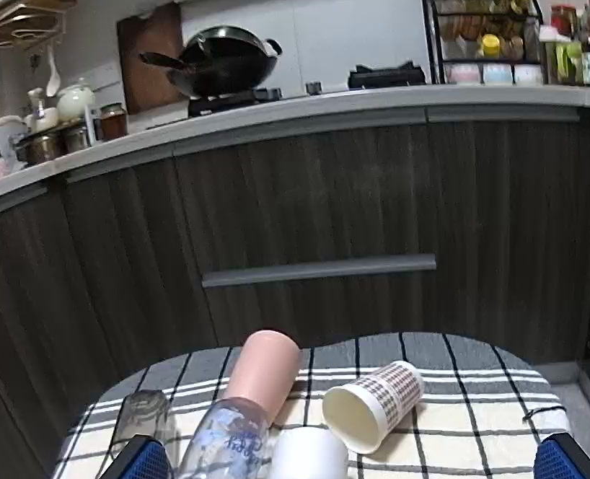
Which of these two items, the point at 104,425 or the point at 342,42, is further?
the point at 342,42

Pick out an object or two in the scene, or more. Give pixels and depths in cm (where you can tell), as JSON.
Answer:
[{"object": "counter", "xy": [271, 111], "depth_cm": 94.9}, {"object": "clear cup", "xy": [223, 464]}]

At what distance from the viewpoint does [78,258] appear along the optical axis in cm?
118.7

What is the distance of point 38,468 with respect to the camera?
86.8cm

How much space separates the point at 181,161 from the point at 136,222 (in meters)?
0.21

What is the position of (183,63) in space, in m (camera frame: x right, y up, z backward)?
(-0.300, 0.470, -1.087)

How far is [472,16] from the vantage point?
45.21 inches

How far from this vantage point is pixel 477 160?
91.7 cm

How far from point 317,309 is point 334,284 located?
0.08 m

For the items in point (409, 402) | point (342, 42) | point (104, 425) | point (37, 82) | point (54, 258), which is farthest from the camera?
point (37, 82)

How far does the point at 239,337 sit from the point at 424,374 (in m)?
0.74

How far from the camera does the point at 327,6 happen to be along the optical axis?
138.3 cm

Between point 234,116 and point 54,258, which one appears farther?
point 54,258

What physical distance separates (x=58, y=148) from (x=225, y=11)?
2.633 ft

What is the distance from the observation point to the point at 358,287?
1061 millimetres

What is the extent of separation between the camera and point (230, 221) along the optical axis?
3.513 feet

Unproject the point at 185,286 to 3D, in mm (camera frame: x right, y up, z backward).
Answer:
(-291, -119, -1149)

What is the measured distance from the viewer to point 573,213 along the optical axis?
35.24 inches
